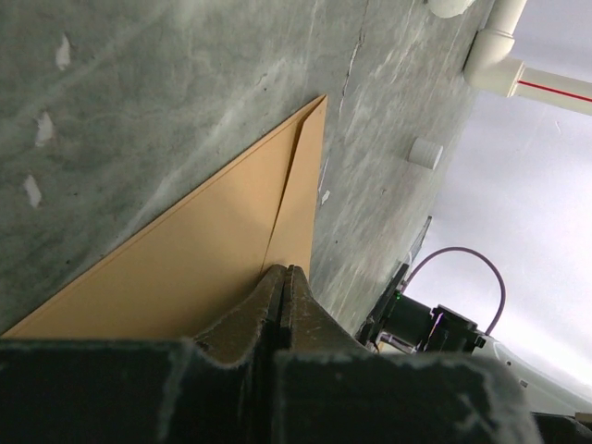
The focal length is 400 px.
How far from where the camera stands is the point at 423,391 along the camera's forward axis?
3.1cm

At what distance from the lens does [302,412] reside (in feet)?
0.100

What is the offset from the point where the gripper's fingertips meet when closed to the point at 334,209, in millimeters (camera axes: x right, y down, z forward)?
(22, -24, 43)

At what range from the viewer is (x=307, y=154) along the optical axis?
131mm

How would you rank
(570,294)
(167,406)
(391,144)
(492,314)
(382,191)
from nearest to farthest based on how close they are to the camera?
(167,406) < (391,144) < (382,191) < (570,294) < (492,314)

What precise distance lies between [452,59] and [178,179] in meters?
0.298

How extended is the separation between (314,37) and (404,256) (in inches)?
22.06

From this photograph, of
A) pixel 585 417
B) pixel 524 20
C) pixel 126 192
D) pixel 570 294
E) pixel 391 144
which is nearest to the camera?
pixel 126 192

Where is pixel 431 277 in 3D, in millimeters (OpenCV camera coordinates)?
(297, 123, 869)

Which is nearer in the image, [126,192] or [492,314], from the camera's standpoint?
[126,192]

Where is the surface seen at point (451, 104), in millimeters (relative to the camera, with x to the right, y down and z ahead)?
(163, -122, 414)

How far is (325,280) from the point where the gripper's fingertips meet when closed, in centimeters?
8.7

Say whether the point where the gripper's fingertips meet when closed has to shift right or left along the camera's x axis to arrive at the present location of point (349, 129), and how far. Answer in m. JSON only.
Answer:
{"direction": "right", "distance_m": 0.026}

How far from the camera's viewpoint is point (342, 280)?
0.276m

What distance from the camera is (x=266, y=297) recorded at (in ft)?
0.348

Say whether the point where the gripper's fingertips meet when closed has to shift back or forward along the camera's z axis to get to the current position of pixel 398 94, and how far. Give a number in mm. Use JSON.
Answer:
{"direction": "forward", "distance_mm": 61}

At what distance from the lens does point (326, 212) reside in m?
0.182

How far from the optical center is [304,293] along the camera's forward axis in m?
0.110

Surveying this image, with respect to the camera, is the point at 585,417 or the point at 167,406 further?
the point at 585,417

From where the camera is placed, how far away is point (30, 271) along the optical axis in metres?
0.062

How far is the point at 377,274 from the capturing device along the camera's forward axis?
42.8 cm

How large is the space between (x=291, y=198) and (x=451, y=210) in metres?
0.733

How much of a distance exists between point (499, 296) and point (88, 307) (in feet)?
2.873

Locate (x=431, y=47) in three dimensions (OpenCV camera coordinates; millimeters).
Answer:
(80, -103, 234)

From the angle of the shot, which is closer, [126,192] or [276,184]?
[126,192]

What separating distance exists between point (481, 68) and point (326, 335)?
36.5 cm

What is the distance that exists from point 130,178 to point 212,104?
24 mm
